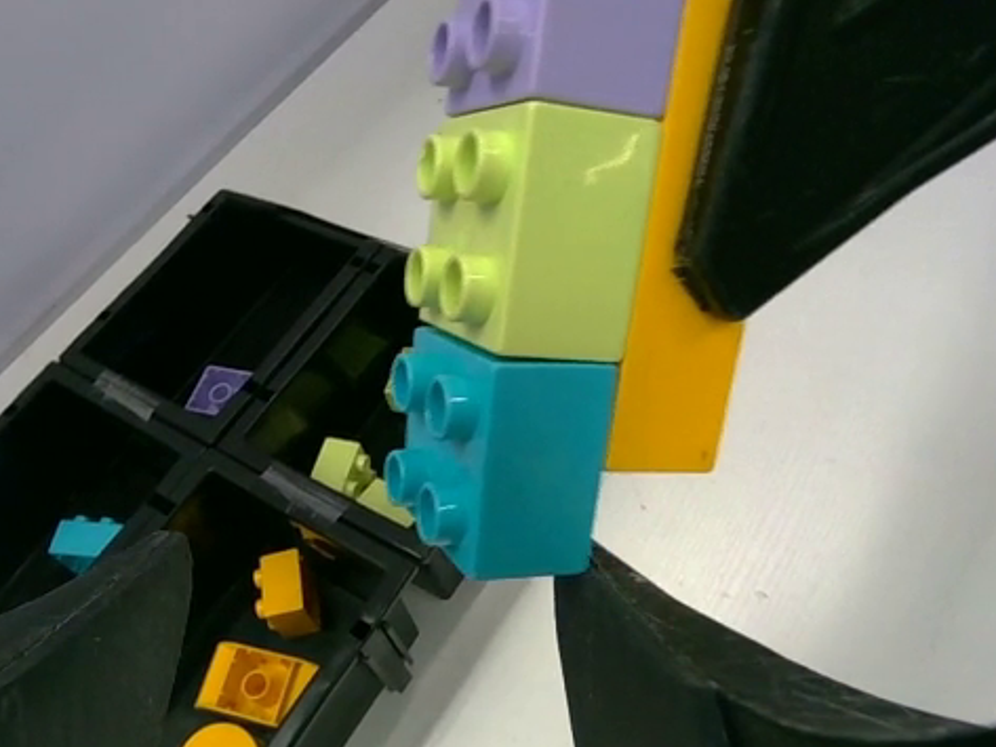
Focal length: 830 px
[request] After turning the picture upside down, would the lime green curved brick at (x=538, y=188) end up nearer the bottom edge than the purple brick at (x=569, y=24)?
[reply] no
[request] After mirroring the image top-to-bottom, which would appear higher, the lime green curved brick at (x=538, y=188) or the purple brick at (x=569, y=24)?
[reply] the lime green curved brick
